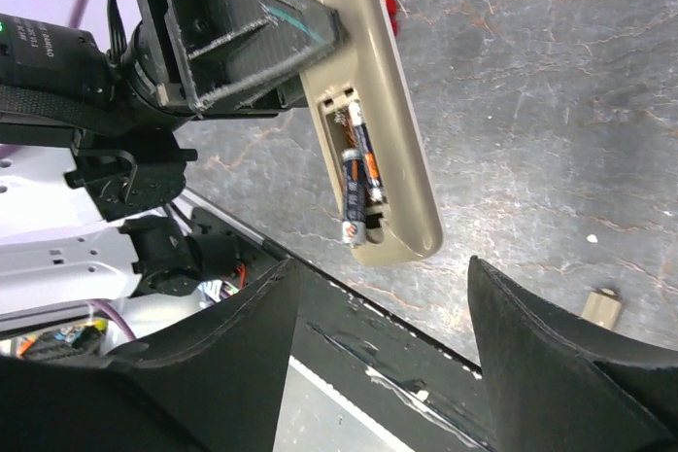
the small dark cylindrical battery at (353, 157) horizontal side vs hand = Left.
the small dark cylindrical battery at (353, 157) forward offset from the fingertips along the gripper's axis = 5 centimetres.
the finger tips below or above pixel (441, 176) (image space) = Below.
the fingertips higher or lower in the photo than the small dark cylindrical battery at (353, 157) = Lower.
